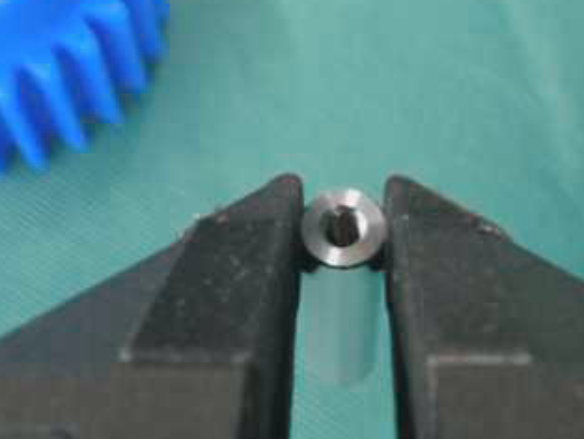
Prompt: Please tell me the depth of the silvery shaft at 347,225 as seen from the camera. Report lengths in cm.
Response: 14.4 centimeters

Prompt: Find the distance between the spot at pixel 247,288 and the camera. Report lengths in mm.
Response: 113 millimeters

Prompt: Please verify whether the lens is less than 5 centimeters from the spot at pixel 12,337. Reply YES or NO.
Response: NO

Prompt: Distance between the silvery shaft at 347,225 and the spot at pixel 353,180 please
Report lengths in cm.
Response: 11.3 centimeters

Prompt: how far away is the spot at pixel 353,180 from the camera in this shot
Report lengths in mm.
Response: 256 millimeters

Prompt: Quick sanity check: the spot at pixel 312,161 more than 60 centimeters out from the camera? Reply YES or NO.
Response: NO

